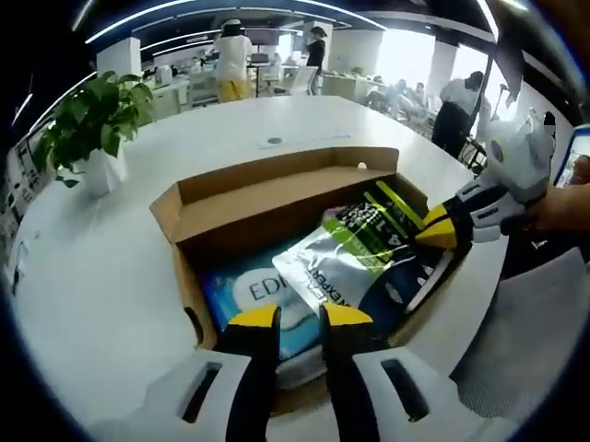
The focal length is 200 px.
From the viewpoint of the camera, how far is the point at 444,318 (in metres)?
0.19

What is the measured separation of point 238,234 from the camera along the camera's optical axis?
0.18 metres

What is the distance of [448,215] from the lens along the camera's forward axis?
16.4cm

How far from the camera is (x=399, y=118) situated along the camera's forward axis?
10.620 ft

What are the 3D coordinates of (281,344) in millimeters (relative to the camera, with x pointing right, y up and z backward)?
(-18, -113, -148)

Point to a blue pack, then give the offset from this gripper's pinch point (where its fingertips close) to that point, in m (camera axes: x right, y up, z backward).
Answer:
(244, 295), offset (-0.053, -0.023, -0.049)

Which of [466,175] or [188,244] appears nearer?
[188,244]

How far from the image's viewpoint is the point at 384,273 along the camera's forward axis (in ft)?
0.54

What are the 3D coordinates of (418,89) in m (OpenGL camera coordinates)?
(2.283, 2.559, -2.684)

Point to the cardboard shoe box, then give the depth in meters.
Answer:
(277,198), 0.213 meters

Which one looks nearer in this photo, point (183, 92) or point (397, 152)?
point (397, 152)

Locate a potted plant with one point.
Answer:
(92, 129)

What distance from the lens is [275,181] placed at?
30.7 centimetres

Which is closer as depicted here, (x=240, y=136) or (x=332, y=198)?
(x=332, y=198)

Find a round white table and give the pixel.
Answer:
(111, 276)

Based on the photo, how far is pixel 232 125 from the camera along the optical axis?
554mm

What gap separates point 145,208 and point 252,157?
10.06 inches

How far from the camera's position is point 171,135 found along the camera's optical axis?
0.51 meters

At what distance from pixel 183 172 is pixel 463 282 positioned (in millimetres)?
583

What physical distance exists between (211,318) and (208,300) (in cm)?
1.8

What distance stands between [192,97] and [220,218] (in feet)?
10.08
